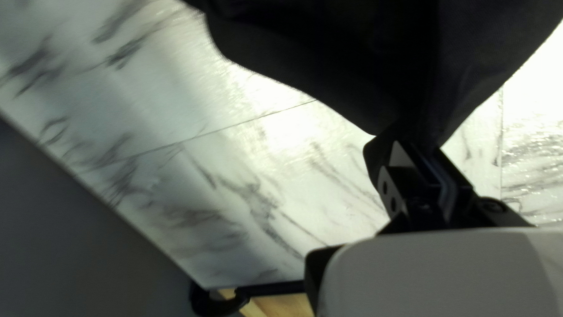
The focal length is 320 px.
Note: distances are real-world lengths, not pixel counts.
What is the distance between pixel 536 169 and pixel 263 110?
0.278 meters

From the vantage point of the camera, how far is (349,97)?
240 mm

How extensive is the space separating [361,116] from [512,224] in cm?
15.9

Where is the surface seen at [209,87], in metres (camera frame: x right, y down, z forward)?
(-0.066, -0.071, 0.288)

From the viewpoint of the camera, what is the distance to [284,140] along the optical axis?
12.71 inches

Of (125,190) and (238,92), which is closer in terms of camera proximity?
(238,92)

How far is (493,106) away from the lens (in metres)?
0.275

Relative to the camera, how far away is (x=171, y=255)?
19.75 inches

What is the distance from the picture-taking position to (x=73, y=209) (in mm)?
401

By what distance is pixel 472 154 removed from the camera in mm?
312

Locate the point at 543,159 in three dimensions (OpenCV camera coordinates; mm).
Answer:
(254, -7, 308)

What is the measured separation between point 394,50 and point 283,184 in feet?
0.627

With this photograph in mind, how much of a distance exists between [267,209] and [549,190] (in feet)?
1.020

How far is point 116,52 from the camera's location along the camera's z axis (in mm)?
271

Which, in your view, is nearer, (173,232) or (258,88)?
(258,88)

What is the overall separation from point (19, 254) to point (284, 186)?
296 millimetres

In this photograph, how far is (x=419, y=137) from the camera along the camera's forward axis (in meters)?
0.148

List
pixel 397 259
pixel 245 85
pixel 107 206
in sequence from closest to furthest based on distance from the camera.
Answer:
pixel 397 259, pixel 245 85, pixel 107 206

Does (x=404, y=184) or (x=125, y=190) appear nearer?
(x=404, y=184)

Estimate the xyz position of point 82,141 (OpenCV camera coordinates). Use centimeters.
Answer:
(-22.1, -2.7, 35.0)

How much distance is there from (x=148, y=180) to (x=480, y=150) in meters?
0.364

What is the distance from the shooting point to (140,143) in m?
0.343

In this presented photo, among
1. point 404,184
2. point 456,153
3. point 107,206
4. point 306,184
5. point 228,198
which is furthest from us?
point 107,206
